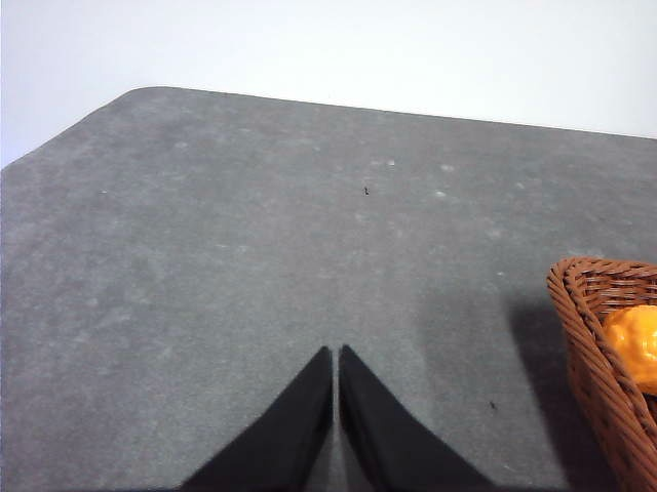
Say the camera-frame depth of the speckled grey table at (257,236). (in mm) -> 397
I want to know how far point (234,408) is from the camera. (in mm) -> 251
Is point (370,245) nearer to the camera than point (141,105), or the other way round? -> point (370,245)
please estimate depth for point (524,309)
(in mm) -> 347
